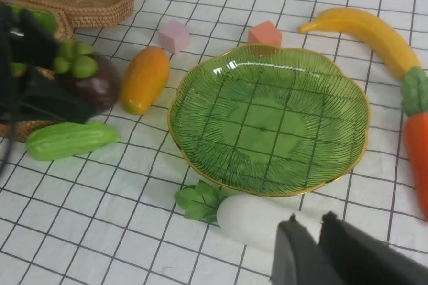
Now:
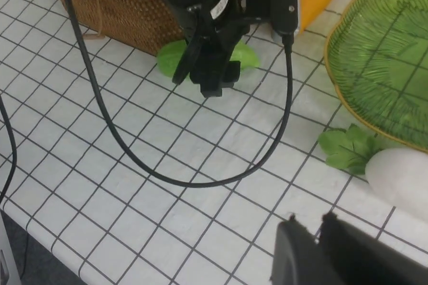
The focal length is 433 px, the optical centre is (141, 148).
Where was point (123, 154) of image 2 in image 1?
[4, 243]
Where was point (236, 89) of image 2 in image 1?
[103, 163]
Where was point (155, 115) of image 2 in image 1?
[32, 198]
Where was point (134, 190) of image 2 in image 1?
[19, 277]
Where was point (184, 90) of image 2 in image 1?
[56, 171]
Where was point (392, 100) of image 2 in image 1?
[229, 155]
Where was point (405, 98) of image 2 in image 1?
[238, 151]
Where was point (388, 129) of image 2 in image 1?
[228, 179]
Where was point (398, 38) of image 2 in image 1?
[224, 104]
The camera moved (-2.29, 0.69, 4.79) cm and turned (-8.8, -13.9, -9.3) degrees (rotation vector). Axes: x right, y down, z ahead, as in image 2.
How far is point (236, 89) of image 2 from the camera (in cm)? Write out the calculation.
Match in image 1: (103, 163)
Lens distortion: small
With the camera's turn undone = (103, 163) rotated by (8.8, 13.9, 9.3) degrees = (212, 98)
Parallax in x = 212 - 236 = -24 px
Pixels from centre = 212 - 141 = 71 px
Depth = (focal length * move right - pixels from centre * move ahead) / parallax = (433 * (-2.29) - 71 * 4.79) / (-24) = (-991.57 - 340.09) / (-24) = -1331.66 / (-24) = 55.5 cm
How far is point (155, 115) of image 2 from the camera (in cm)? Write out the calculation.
Match in image 1: (32, 198)
Lens distortion: small
With the camera's turn undone = (32, 198) rotated by (8.8, 13.9, 9.3) degrees = (138, 121)
Parallax in x = 138 - 155 = -17 px
Pixels from centre = 138 - 141 = -3 px
Depth = (focal length * move right - pixels from centre * move ahead) / parallax = (433 * (-2.29) - (-3) * 4.79) / (-17) = (-991.57 - (-14.37)) / (-17) = -977.2 / (-17) = 57.5 cm
